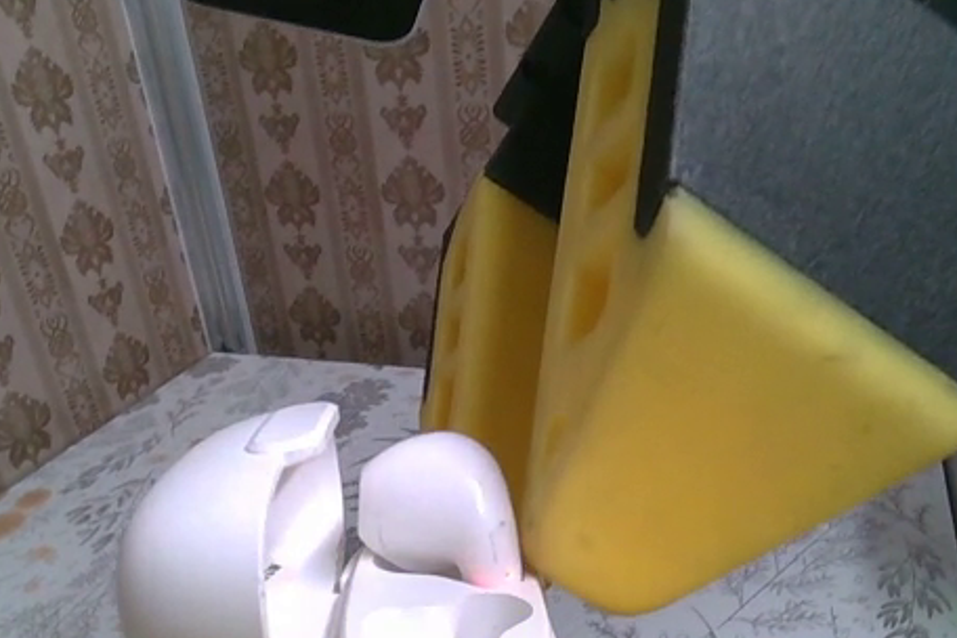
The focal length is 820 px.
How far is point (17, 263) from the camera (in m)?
0.727
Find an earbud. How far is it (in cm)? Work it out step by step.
Location: (433, 498)
Opposite edges: (359, 509), (513, 509)
Span in pixels = 513 - 359 = 154 px
Real span ~ 1.6 cm
Distance = focal length * real span / span in pixels = 820 * 1.6 / 154 = 8.5 cm
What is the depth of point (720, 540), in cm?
7.7
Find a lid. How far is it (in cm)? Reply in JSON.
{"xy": [234, 544], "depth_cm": 6.0}
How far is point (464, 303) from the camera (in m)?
0.124
